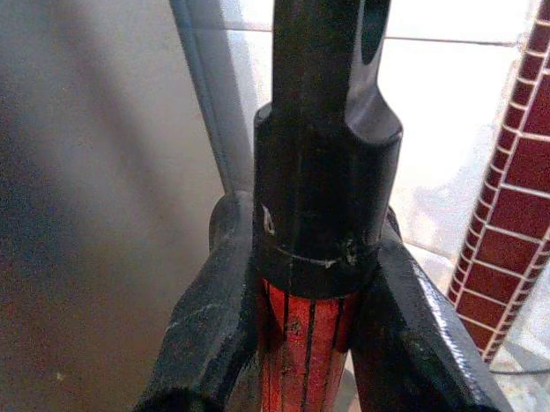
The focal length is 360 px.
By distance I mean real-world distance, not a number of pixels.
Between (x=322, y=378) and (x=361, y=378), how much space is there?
1.4 centimetres

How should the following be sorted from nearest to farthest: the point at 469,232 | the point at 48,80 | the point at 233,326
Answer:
the point at 233,326, the point at 48,80, the point at 469,232

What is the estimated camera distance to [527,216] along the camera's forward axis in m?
0.31

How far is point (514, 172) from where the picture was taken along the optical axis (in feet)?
0.98

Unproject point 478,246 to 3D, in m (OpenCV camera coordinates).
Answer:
(0.208, 0.042, 0.364)

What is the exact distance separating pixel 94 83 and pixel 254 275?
272 millimetres

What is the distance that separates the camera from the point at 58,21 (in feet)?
0.80

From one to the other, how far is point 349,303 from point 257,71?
15.97 inches

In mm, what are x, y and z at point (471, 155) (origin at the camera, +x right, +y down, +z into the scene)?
(176, -45, 318)

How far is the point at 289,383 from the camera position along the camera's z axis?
8.3cm

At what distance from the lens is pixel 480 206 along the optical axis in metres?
0.34

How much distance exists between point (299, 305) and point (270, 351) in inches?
0.70

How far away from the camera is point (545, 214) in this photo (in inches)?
11.83

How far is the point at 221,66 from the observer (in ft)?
1.51

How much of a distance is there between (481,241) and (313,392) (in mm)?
336

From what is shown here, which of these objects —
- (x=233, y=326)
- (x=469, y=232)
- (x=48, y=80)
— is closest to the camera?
(x=233, y=326)

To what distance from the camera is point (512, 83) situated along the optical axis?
10.45 inches

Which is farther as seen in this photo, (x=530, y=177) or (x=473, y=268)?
(x=473, y=268)

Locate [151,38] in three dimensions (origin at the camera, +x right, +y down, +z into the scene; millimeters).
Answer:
(-107, -145, 310)

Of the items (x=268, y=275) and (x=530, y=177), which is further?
(x=530, y=177)

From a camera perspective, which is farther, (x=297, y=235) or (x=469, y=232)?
(x=469, y=232)

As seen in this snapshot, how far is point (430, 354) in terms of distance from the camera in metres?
0.06

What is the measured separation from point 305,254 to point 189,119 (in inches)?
13.38
